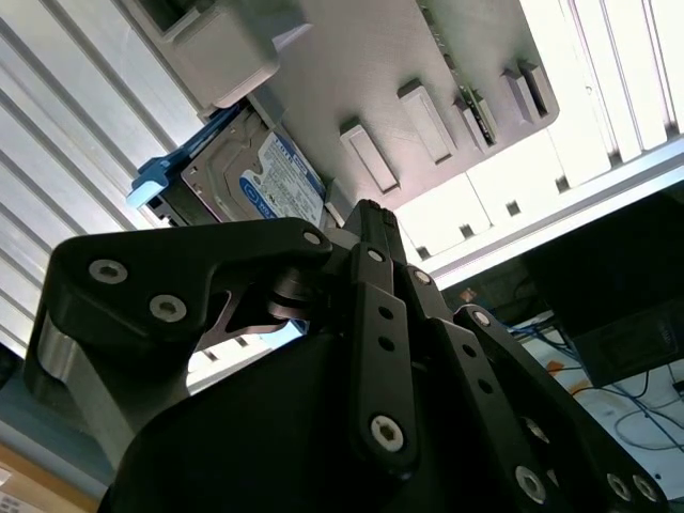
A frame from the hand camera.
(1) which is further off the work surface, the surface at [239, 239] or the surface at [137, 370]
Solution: the surface at [137, 370]
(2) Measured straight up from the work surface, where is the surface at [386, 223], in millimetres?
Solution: 173 mm
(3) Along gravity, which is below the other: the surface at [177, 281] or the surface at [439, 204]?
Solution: the surface at [439, 204]
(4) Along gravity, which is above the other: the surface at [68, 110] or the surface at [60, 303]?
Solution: the surface at [60, 303]
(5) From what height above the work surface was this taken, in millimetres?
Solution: 307 mm
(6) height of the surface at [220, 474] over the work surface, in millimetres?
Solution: 276 mm
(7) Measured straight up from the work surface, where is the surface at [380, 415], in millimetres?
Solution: 264 mm
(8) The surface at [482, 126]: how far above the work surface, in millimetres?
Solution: 28 mm
